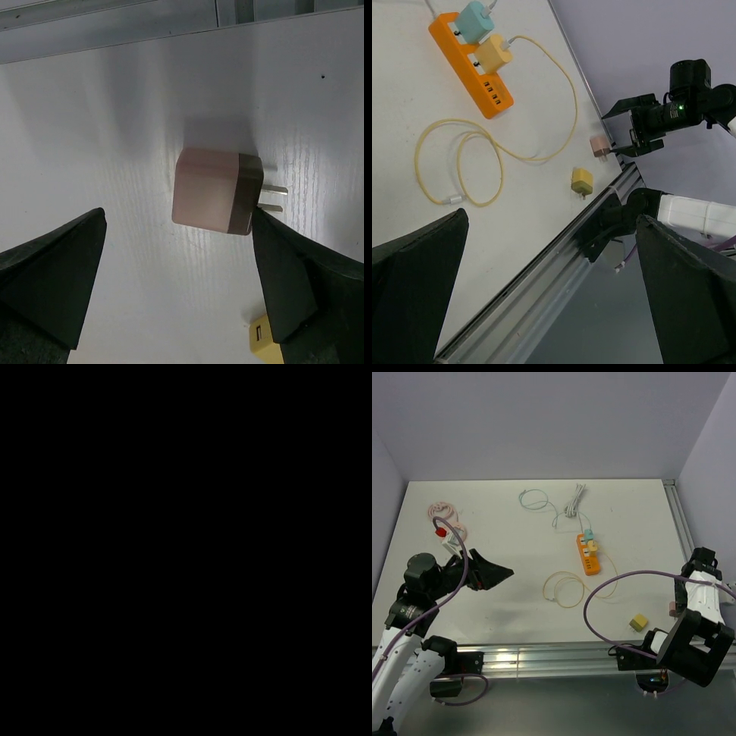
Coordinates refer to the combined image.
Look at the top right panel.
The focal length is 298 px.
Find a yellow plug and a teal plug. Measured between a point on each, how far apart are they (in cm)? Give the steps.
Yellow plug: at (495, 52), depth ~ 43.3 cm
Teal plug: at (476, 18), depth ~ 41.7 cm
Gap across the image ~ 4.8 cm
Depth gap = 43.3 - 41.7 = 1.6 cm
Straight-line distance = sqrt(gap across the image**2 + depth gap**2) = sqrt(4.8**2 + 1.6**2) = 5.1 cm
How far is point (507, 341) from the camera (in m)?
0.402
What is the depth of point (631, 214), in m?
0.566
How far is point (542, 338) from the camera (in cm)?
44.7
